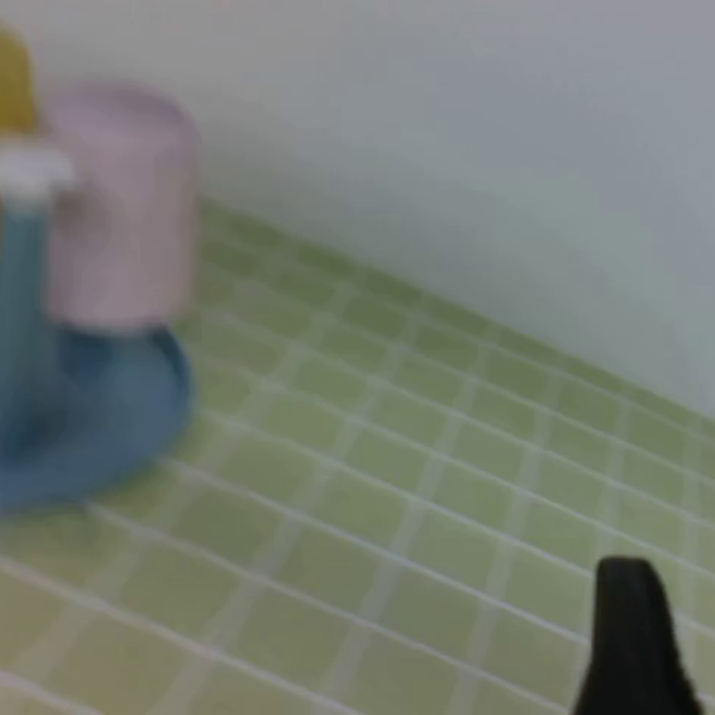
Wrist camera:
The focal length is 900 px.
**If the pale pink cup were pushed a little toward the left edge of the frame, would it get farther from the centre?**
yes

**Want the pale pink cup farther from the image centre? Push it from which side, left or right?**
right

